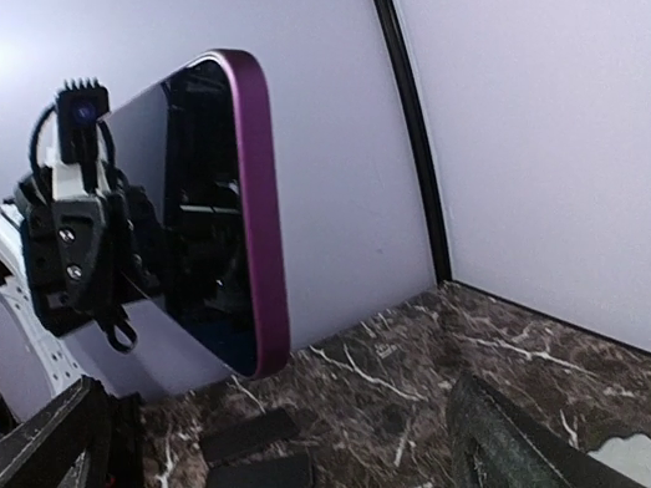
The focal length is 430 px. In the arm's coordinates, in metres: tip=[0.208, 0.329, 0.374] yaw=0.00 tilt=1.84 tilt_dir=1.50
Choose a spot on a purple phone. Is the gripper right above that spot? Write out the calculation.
Purple phone: pixel (194, 142)
Spot straight below the gripper: (279, 406)
Gap right in the image ≈ -0.005 m
Gap up in the image ≈ 0.011 m
Image right, in the arm's axes = (cos(yaw), sin(yaw)) = (cos(0.00), sin(0.00)) = (1.000, 0.000)
Image up, in the arm's axes = (-sin(yaw), cos(yaw)) = (0.000, 1.000)
Move = gap right × image right + gap up × image up = -0.005 × (1.000, 0.000) + 0.011 × (0.000, 1.000) = (-0.005, 0.011) m
Goal = tip + move = (0.208, 0.329) + (-0.005, 0.011) = (0.203, 0.340) m
Distance to move = √((-0.005)² + 0.011²) = 0.012 m
Lined up (within 0.02 m)? 0.012 < 0.02, so yes
